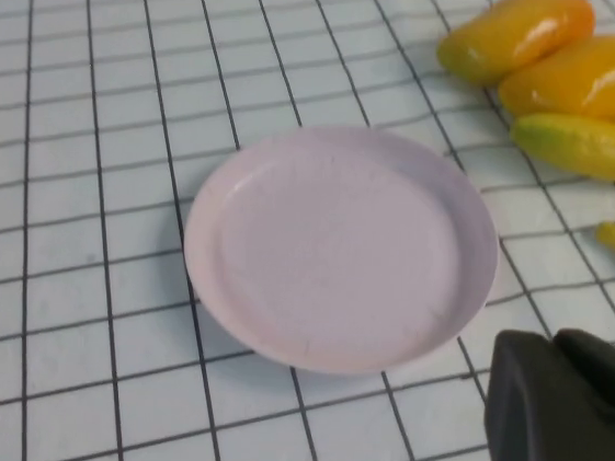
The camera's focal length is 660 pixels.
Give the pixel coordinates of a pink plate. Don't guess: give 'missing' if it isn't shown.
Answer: x=337, y=249
